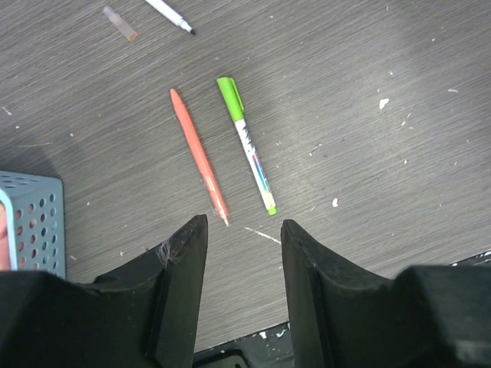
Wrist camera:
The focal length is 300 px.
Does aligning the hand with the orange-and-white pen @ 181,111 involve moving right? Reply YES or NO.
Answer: NO
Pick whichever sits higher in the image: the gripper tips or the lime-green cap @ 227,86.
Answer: the lime-green cap @ 227,86
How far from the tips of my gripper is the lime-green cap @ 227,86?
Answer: 16.6 centimetres
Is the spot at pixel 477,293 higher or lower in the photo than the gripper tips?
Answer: lower
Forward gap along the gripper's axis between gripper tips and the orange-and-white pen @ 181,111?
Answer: 15.1 centimetres
